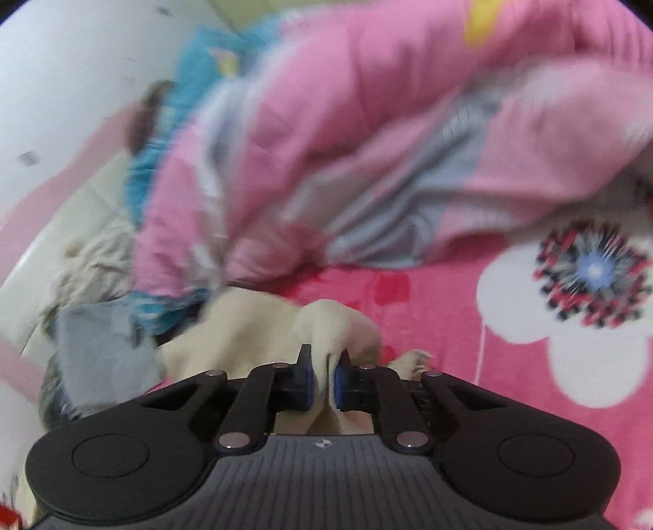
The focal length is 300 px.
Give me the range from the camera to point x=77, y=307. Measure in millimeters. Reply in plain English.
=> From where the picture was taken, point x=77, y=307 is about 497 millimeters away.
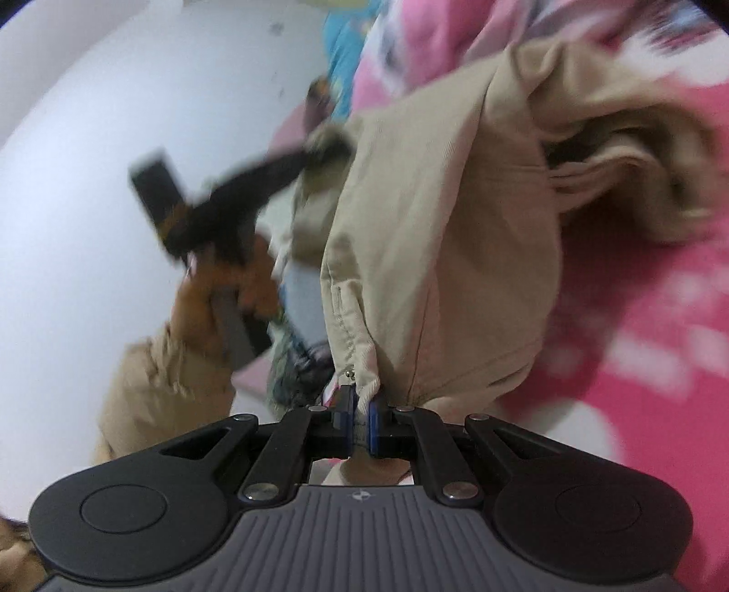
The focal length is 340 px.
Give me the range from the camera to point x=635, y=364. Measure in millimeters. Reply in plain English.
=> From where the picture was taken, point x=635, y=364 is about 130 millimeters away.
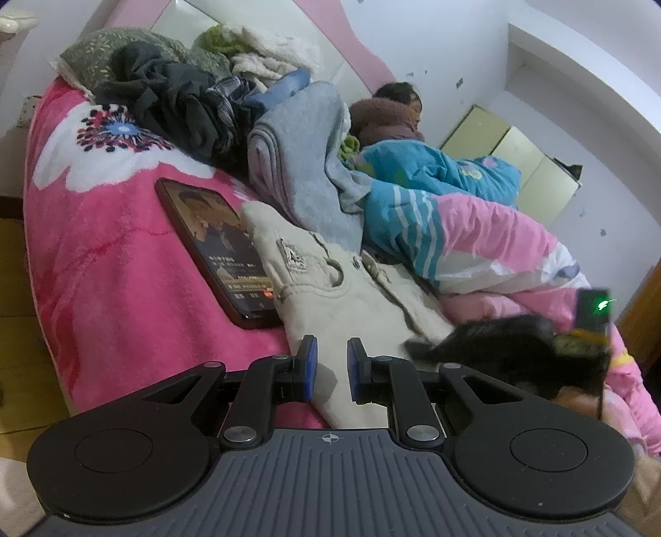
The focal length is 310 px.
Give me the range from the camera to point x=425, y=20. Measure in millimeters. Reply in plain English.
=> From where the picture was taken, point x=425, y=20 is about 1057 millimeters away.
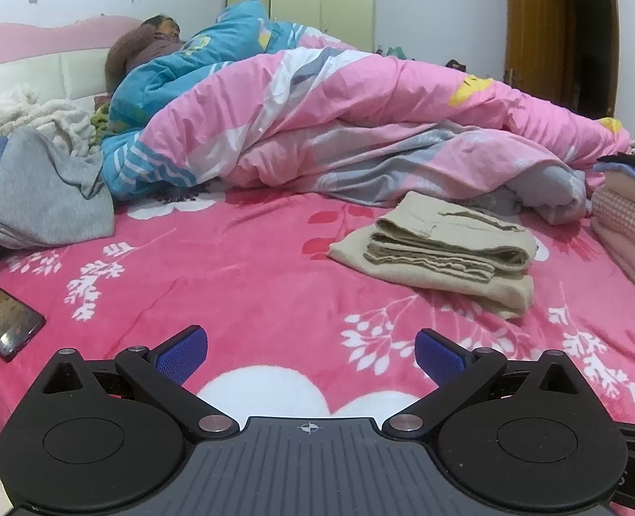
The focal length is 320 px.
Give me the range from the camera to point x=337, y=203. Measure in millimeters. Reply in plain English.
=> From where the picture was taken, point x=337, y=203 is about 557 millimeters away.
